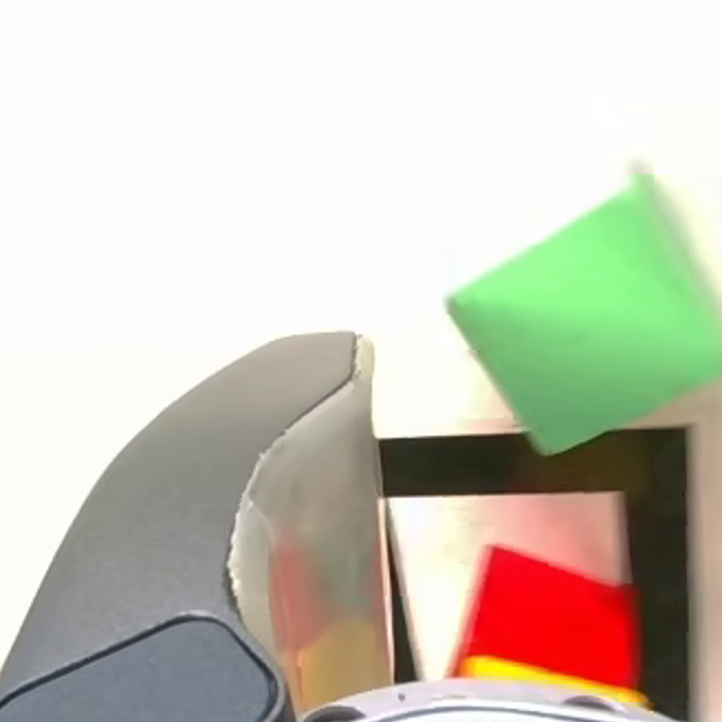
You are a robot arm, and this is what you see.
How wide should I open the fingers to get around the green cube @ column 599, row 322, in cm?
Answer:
The real width of the green cube @ column 599, row 322 is roughly 4.3 centimetres.
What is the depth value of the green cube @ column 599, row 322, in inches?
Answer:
The distance between the lens and the green cube @ column 599, row 322 is 6.3 inches.
